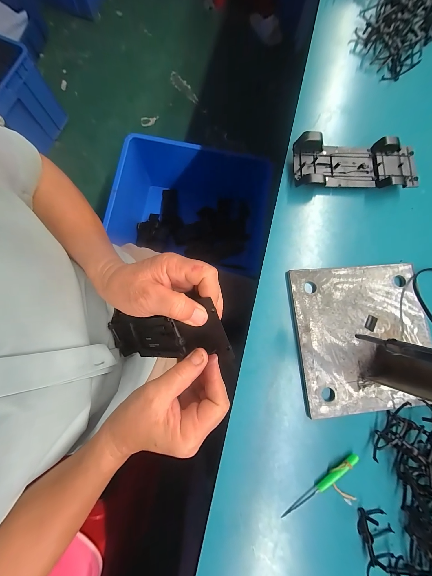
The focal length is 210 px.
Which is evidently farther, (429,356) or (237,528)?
(237,528)

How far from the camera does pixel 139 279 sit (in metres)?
0.195

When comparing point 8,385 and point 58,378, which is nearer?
point 8,385

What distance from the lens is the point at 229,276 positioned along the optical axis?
565mm

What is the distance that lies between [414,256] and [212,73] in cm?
138.5

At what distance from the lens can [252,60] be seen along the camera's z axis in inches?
42.39

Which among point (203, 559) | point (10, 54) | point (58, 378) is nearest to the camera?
point (58, 378)

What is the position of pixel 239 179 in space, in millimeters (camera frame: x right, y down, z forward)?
(107, -488, 951)

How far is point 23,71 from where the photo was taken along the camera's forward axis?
0.835m

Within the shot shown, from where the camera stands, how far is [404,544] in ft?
0.817

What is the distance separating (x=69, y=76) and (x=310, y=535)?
6.253ft

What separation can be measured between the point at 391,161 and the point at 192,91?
4.402 ft

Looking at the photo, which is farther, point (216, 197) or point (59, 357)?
point (216, 197)

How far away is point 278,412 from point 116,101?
5.093 ft

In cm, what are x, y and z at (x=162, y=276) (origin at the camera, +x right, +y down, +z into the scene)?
(-5.2, -1.1, 20.1)

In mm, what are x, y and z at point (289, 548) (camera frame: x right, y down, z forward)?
(86, 305, 246)

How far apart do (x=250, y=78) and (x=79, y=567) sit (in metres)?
1.752

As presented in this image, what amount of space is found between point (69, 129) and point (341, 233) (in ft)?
4.689

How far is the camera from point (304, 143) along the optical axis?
1.037 ft

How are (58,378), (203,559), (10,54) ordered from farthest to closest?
1. (10,54)
2. (203,559)
3. (58,378)

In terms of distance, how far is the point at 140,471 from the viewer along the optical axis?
0.731 meters

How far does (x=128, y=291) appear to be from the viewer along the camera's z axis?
0.194 metres

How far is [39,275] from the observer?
0.189 meters
